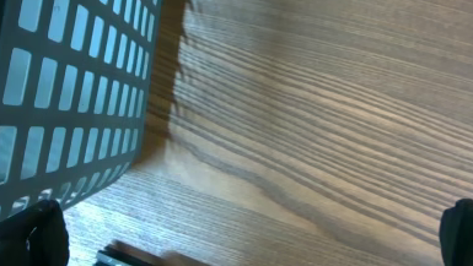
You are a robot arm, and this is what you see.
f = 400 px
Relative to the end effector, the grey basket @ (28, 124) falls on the left.
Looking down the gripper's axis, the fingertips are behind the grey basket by 3.8 inches.
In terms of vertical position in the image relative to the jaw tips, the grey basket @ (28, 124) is further up.
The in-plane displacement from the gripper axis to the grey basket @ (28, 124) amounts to 4.5 inches to the left and 1.4 inches down.
